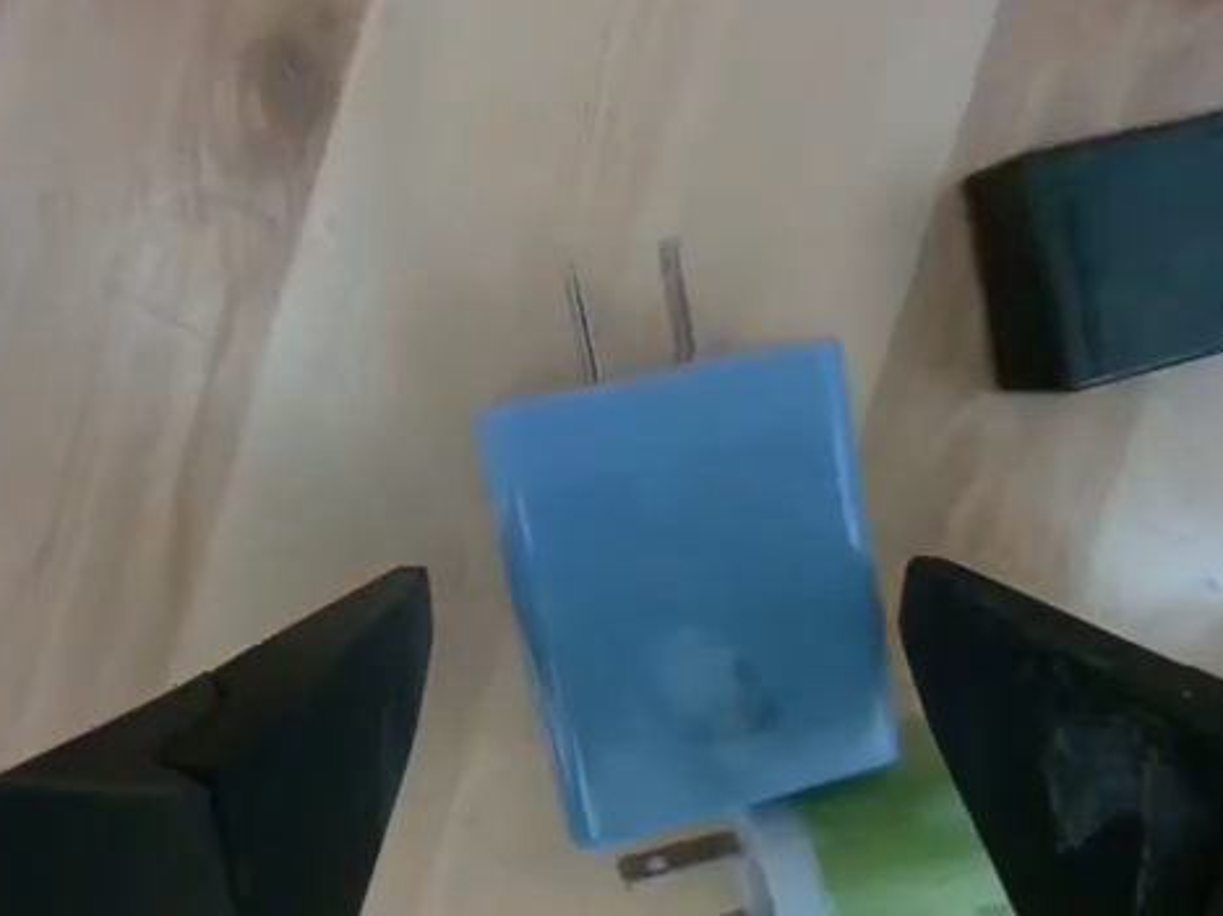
Guess how far the black flat rectangle @ (1193, 225) is from the lens. -> approximately 116 mm
Hey, how wide's the light-blue block @ (687, 591)? -> approximately 42 mm
Can you measure the black flat rectangle @ (1193, 225) to the light-blue block @ (687, 591)? -> approximately 88 mm
